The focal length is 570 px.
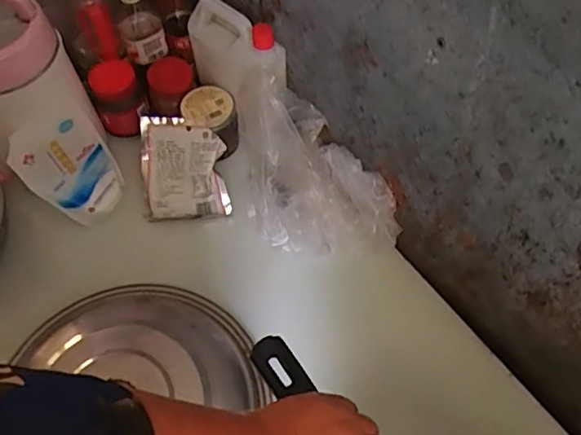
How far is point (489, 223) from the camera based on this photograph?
0.640 m

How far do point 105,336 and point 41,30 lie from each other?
40.8 cm

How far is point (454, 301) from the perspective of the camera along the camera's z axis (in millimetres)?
801

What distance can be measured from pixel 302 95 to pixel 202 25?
19.0cm

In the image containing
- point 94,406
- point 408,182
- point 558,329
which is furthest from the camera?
point 408,182

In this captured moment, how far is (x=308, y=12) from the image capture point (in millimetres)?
742

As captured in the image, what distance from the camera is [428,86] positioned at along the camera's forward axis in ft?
2.003

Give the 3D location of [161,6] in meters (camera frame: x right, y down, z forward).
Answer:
(-0.204, -0.335, 0.910)

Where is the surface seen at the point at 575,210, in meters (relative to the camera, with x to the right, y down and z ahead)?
(0.257, -0.006, 0.518)

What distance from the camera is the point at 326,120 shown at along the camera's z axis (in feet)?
2.812

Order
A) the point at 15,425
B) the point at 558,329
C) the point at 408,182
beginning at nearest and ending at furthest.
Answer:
the point at 15,425 < the point at 558,329 < the point at 408,182

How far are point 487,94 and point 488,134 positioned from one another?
0.144ft

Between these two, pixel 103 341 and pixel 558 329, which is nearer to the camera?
pixel 558 329

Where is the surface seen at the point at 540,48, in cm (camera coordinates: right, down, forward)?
(20.1, -13.6, 46.2)

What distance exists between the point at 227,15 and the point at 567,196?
553mm

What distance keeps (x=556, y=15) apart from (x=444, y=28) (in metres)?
0.131

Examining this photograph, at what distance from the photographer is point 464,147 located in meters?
0.616

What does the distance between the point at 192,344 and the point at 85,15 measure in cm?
53.5

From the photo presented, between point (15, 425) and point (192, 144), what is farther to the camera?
point (192, 144)

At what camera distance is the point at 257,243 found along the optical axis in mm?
892

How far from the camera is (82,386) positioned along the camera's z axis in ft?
1.248

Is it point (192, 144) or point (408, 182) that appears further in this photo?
point (192, 144)

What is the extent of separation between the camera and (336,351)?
0.817 metres
